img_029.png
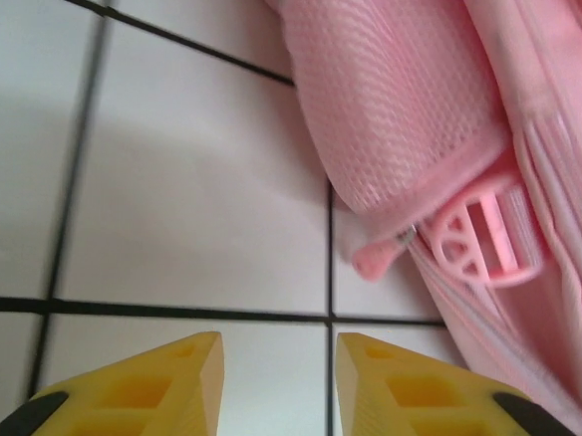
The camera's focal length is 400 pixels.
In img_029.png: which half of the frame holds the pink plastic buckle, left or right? right
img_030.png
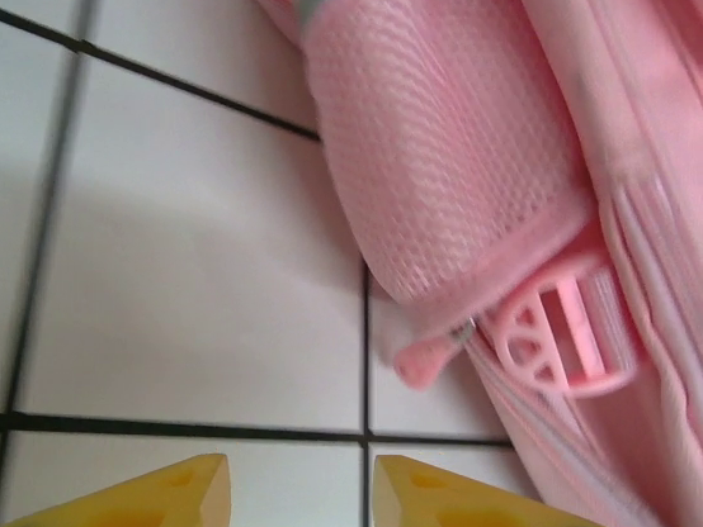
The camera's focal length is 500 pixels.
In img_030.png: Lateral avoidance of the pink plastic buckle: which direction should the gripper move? left
